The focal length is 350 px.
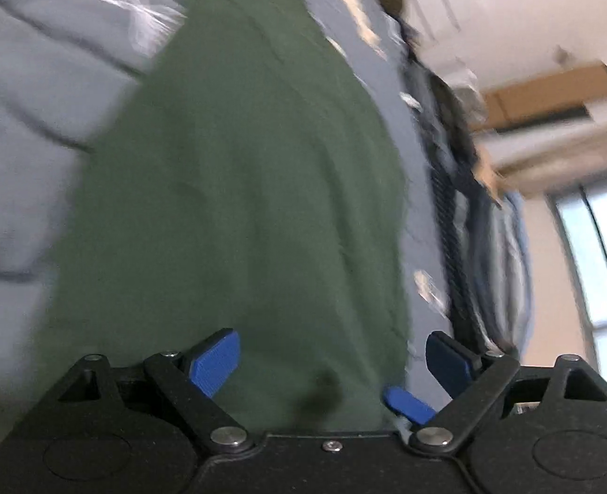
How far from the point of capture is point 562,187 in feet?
5.12

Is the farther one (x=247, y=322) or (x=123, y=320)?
(x=247, y=322)

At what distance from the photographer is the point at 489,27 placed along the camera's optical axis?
1.52 meters

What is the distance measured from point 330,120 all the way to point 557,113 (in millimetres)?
2158

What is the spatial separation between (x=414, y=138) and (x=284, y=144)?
65.0 cm

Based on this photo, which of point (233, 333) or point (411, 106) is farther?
point (411, 106)

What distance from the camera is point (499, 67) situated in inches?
68.99

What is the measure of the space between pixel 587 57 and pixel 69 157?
2.71m

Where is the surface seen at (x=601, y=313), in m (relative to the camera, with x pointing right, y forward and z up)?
(1.433, 1.227, -0.325)

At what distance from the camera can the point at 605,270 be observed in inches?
50.38

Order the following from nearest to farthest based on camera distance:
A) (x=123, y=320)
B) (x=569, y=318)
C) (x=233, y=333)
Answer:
(x=123, y=320) → (x=233, y=333) → (x=569, y=318)

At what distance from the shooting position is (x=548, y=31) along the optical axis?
56.86 inches

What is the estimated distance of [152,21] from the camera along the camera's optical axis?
15.2 cm

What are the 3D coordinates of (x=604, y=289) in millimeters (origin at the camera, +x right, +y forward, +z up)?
(1477, 1254, -211)

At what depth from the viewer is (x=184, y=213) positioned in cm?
12.9

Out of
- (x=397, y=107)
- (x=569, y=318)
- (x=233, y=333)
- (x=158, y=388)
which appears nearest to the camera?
(x=158, y=388)

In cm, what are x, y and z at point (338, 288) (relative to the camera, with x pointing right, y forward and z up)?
(1.9, 19.4, -2.3)

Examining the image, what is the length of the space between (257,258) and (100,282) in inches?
2.80

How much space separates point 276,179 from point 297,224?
25 millimetres

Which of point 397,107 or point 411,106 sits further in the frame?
point 411,106

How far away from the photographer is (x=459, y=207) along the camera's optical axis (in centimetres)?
66.3

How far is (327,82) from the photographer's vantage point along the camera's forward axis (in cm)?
24.1

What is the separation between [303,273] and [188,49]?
0.410ft
